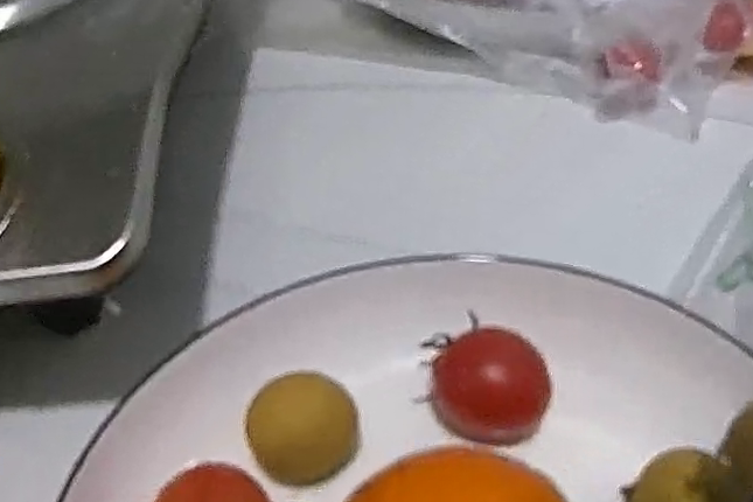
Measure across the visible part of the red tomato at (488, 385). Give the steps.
Real span ≈ 2.9 cm
Edge pixels: (430, 381), (552, 390)
Span in the image = √((552 − 430)² + (390 − 381)²) = 122 px
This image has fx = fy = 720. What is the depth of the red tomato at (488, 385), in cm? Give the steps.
Distance from the camera = focal length × real span ÷ span in the image = 720 × 2.9 ÷ 122 = 17.1 cm
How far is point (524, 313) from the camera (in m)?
0.184
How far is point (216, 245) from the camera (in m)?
0.241
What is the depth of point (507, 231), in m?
0.249
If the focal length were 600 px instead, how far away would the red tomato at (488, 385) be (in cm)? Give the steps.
Distance from the camera = focal length × real span ÷ span in the image = 600 × 2.9 ÷ 122 = 14.3 cm
